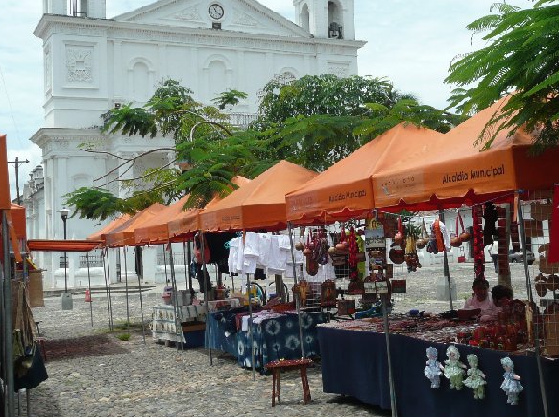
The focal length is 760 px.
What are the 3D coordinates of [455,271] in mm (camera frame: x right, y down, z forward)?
(8839, 3156, 37798)

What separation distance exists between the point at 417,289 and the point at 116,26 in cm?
2626

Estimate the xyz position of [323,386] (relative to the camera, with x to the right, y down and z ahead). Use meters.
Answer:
(0.53, 2.14, 9.20)

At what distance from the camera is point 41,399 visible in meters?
10.8

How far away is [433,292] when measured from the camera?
26487mm

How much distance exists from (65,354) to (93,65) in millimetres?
32211

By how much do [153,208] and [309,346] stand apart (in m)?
8.38

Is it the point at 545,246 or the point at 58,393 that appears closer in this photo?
the point at 545,246

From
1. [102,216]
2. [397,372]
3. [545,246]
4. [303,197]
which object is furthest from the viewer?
[102,216]

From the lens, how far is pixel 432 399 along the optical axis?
283 inches

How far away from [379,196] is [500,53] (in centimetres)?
284

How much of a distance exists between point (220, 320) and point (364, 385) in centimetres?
514

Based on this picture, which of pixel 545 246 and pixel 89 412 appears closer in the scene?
pixel 545 246

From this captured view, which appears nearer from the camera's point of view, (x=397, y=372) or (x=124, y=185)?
(x=397, y=372)

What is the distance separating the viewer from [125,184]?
2223 centimetres

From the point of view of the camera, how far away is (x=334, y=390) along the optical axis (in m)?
8.96

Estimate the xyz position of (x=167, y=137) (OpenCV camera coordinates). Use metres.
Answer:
(-6.23, -3.95, 42.48)

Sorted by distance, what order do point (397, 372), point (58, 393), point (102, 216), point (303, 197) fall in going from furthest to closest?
1. point (102, 216)
2. point (58, 393)
3. point (303, 197)
4. point (397, 372)

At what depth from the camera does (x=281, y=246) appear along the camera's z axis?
42.5ft

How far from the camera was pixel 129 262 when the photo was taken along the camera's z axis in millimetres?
44549

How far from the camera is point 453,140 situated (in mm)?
7261

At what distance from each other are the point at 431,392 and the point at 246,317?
5185mm

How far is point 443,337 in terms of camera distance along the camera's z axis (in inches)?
293
